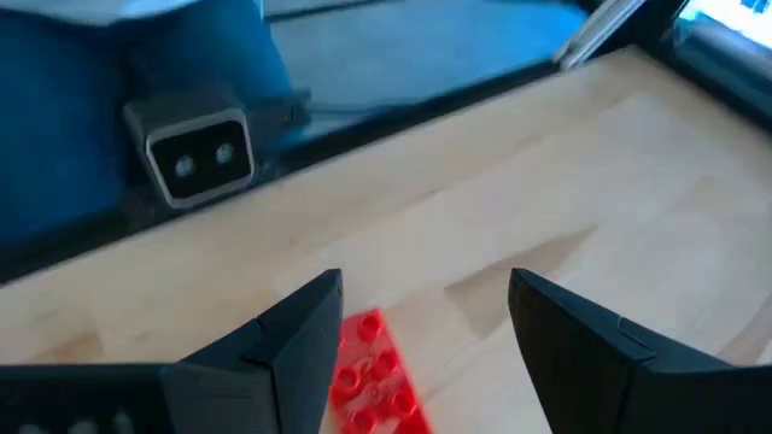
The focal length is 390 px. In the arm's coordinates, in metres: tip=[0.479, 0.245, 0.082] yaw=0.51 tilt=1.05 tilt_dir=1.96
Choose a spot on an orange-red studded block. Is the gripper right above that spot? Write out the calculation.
Orange-red studded block: at (374, 398)
Where the gripper would land: (389, 356)
Offset right in the picture ≈ -0.005 m
Offset up in the picture ≈ -0.015 m
Picture right, in the arm's axes = (cos(yaw), sin(yaw)) = (cos(0.51), sin(0.51)) = (0.873, 0.488)
Picture up, in the arm's axes = (-sin(yaw), cos(yaw)) = (-0.488, 0.873)
Move = offset right * picture right + offset up * picture up = -0.005 * (0.873, 0.488) + (-0.015) * (-0.488, 0.873) = (0.003, -0.016) m
Target = tip + move = (0.479, 0.245) + (0.003, -0.016) = (0.482, 0.229) m
Distance to move = sqrt(0.003^2 + (-0.016)^2) = 0.016 m
Lined up (within 0.02 m)? 0.016 < 0.02, so yes
